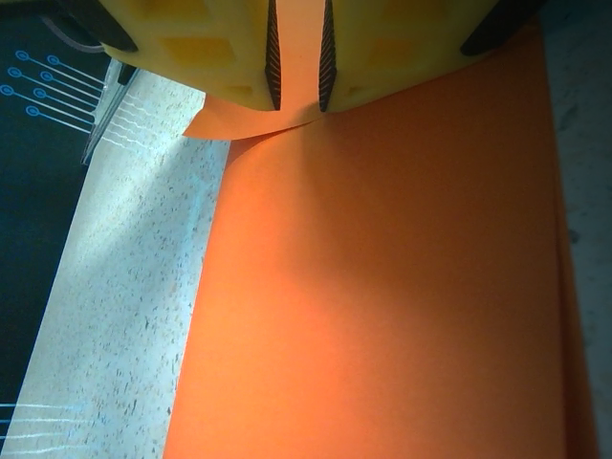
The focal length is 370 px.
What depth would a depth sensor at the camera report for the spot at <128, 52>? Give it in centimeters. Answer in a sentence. The spot at <128, 52> sits 6.2 cm from the camera.
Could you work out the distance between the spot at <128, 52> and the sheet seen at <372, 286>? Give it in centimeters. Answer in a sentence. The 3D distance between the spot at <128, 52> and the sheet seen at <372, 286> comes to 5.9 cm.
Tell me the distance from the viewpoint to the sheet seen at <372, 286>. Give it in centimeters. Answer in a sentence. The estimated depth of the sheet seen at <372, 286> from the camera is 6.9 cm.
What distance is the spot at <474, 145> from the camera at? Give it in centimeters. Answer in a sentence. The spot at <474, 145> appears at a camera distance of 6.1 cm.
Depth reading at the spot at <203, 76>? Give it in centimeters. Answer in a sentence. Measured from the camera, the spot at <203, 76> is 7.0 cm away.
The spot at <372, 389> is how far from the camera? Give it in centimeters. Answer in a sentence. The photo places the spot at <372, 389> at a depth of 6.3 cm.
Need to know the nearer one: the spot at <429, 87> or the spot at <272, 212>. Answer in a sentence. Depth-wise, of the spot at <429, 87> and the spot at <272, 212>, the nearer is the spot at <429, 87>.
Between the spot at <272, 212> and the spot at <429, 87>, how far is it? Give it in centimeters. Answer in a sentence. The spot at <272, 212> lies at a distance from the spot at <429, 87> of about 5.1 cm.
